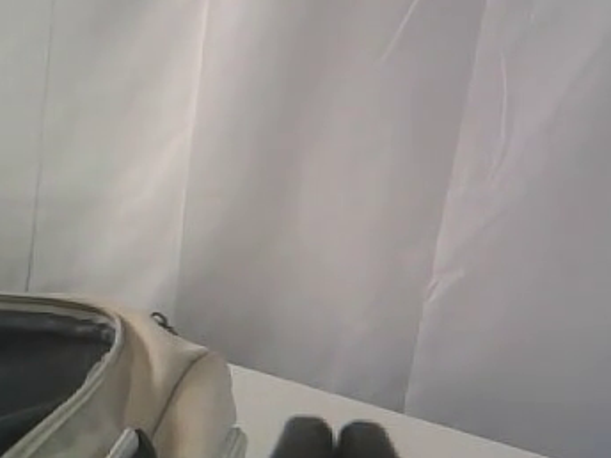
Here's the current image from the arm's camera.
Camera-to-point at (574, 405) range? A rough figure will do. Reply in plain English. Somewhere near 0.73 m.
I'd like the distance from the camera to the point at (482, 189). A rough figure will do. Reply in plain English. It's 0.70 m away.
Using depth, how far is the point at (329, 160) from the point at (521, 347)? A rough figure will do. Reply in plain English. My estimate is 0.23 m.
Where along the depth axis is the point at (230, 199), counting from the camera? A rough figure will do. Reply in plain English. I'd say 0.75 m.
